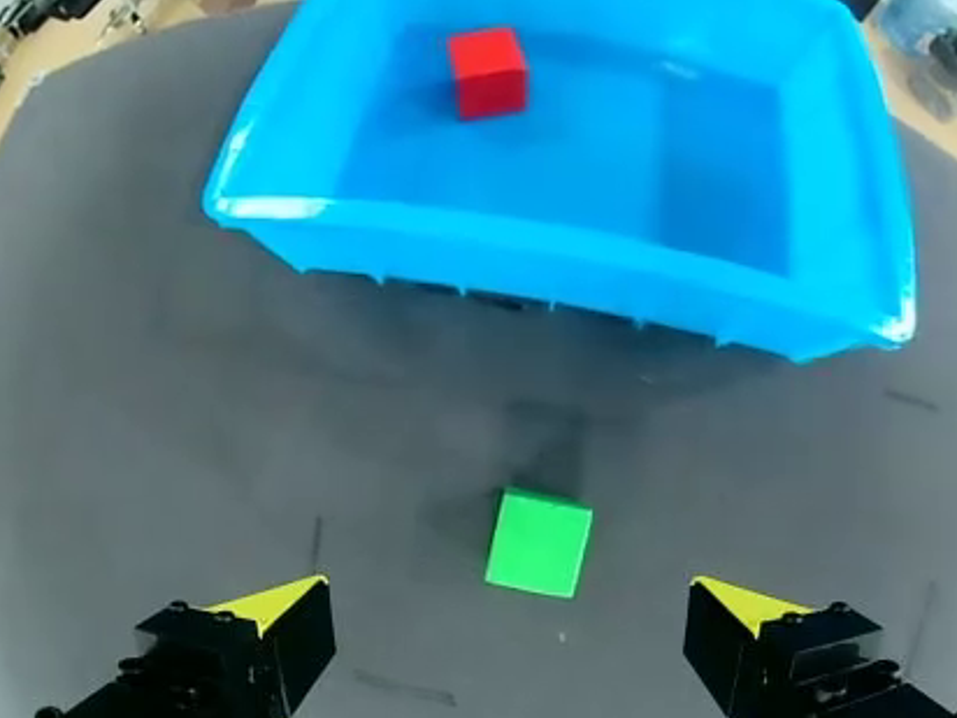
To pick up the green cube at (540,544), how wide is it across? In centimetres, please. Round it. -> About 3 cm.
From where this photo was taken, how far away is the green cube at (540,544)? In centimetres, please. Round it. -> About 15 cm.
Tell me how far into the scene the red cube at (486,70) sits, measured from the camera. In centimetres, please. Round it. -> About 16 cm.
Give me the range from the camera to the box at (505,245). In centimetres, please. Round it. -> About 12 cm.
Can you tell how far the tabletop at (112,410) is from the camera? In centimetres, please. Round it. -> About 18 cm.
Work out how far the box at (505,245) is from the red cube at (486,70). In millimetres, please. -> About 105 mm.
